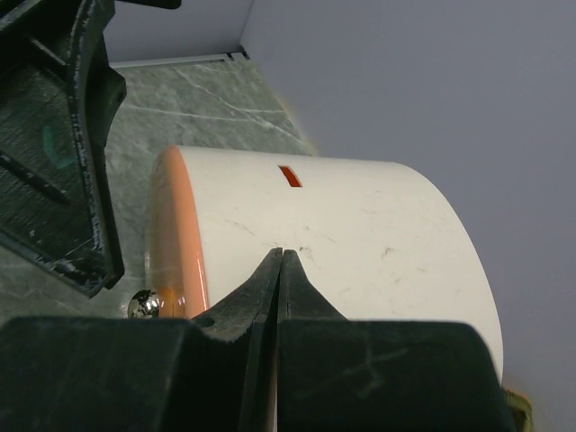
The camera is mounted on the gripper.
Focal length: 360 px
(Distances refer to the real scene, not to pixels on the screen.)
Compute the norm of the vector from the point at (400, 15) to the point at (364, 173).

0.260 m.

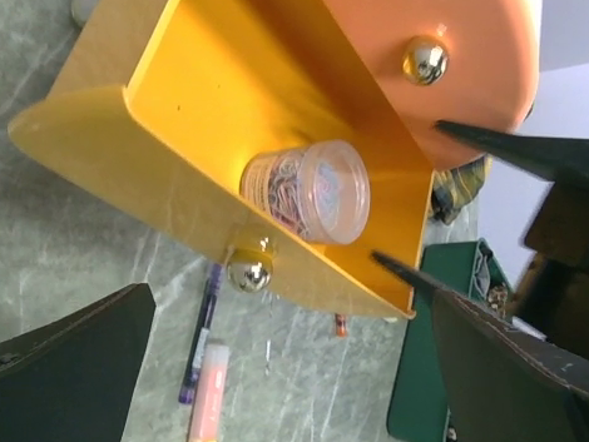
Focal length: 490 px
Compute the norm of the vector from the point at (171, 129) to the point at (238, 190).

0.056 m.

